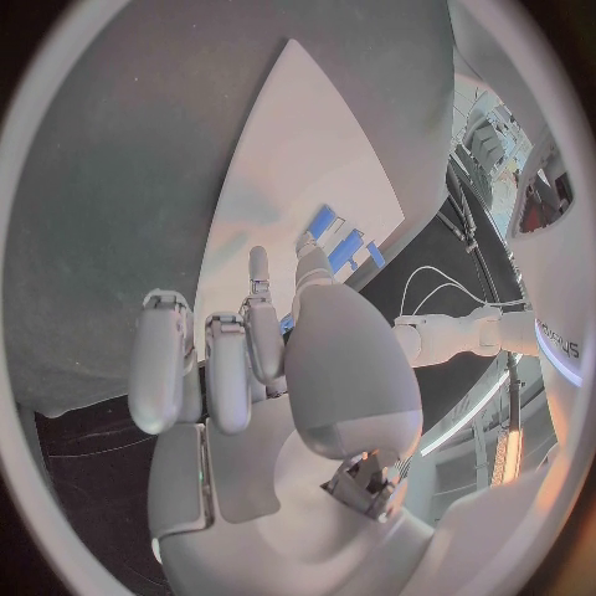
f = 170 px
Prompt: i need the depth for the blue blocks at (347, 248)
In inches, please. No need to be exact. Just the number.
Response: 8

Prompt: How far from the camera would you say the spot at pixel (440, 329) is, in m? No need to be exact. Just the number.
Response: 0.32

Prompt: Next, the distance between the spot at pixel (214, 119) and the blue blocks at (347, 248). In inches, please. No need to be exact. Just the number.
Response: 7

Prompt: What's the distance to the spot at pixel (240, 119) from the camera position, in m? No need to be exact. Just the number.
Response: 0.07

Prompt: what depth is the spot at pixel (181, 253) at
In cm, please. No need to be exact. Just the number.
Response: 12

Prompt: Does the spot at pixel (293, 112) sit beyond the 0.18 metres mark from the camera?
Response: No

